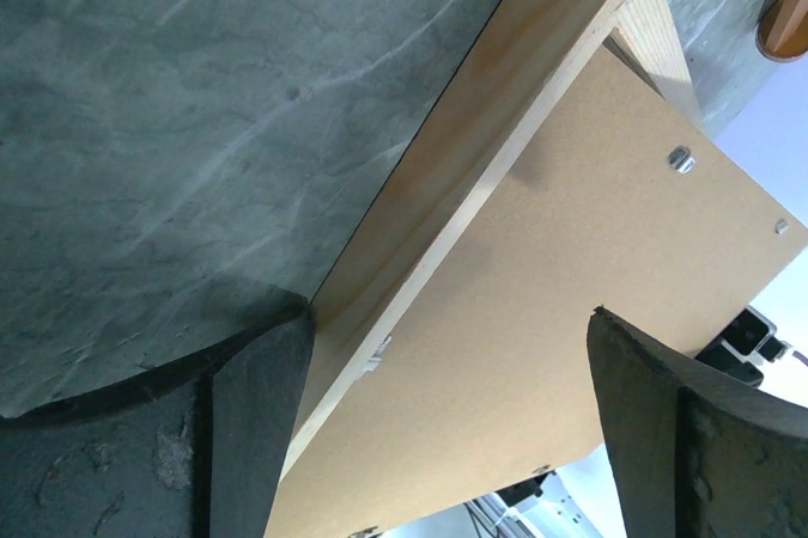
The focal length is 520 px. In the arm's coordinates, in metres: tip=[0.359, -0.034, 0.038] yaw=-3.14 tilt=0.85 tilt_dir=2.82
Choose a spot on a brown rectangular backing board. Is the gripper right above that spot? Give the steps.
Brown rectangular backing board: pixel (601, 230)
Where the gripper would land: (373, 247)
Gap right in the picture ≈ 0.085 m
Gap up in the picture ≈ -0.053 m (as if seen from straight overhead; perspective puts the point's pixel above the landing spot)
Picture right, in the arm's axes = (cos(yaw), sin(yaw)) = (cos(-3.14), sin(-3.14)) = (-1.000, -0.002)
Picture up, in the arm's axes = (-sin(yaw), cos(yaw)) = (0.002, -1.000)
Move = gap right × picture right + gap up × picture up = 0.085 × (-1.000, -0.002) + (-0.053) × (0.002, -1.000) = (-0.085, 0.053) m
Goal = tip + move = (0.359, -0.034) + (-0.085, 0.053) = (0.274, 0.019) m
Length of the move = √((-0.085)² + 0.053²) = 0.100 m
Lined up (within 0.02 m)? 0.100 ≥ 0.02, so no
